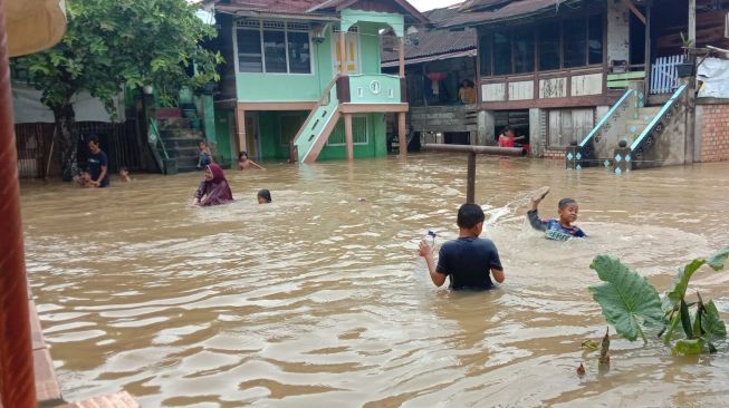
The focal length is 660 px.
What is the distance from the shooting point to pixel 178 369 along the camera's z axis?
4086 millimetres

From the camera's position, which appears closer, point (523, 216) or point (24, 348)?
point (24, 348)

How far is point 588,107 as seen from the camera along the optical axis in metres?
20.6

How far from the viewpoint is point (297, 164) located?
20.5 metres

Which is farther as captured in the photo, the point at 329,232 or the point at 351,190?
the point at 351,190

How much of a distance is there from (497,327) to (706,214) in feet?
20.3

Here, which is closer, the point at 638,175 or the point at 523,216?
the point at 523,216

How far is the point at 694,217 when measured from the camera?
9250mm

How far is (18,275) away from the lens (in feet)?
3.82

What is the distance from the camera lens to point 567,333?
454 cm

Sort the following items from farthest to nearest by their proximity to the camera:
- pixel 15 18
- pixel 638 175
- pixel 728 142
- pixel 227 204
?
pixel 728 142 > pixel 638 175 > pixel 227 204 > pixel 15 18

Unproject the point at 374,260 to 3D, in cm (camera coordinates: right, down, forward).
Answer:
(11, 60, 711)

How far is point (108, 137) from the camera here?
2002 centimetres

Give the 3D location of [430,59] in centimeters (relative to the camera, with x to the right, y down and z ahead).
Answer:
(264, -580, 2659)

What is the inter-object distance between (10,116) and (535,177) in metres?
15.1

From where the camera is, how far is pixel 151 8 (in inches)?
612

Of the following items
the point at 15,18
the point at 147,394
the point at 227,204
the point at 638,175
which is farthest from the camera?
the point at 638,175

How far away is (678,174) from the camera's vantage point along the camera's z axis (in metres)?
14.8

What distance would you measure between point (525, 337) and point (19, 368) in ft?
12.4

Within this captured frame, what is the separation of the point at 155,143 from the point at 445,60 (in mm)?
13402

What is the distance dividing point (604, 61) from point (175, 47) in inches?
487

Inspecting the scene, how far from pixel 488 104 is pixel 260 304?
65.1ft

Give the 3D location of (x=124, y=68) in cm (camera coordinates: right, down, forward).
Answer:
(-572, -323, 1579)
